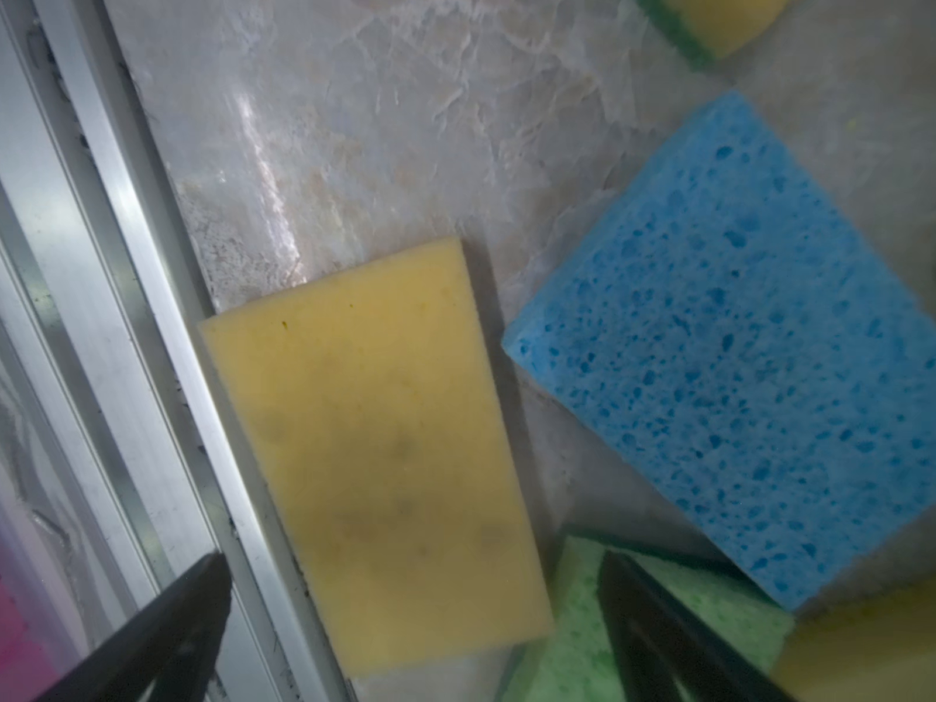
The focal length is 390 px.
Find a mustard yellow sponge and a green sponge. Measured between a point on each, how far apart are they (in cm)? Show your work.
Mustard yellow sponge: at (375, 454), depth ≈ 11.5 cm
Green sponge: at (556, 650), depth ≈ 13.0 cm
Difference in the image plane ≈ 8.7 cm
Depth difference = 13.0 − 11.5 = 1.5 cm
Straight-line distance = √(difference in the image plane² + depth difference²) = √(8.7² + 1.5²) = 8.8 cm
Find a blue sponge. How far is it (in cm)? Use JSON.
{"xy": [735, 364], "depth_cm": 10.9}
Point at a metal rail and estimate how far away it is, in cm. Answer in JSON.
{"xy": [155, 340], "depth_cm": 12.6}
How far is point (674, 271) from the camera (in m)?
0.103
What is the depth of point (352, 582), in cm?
12.6
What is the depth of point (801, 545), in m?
0.122
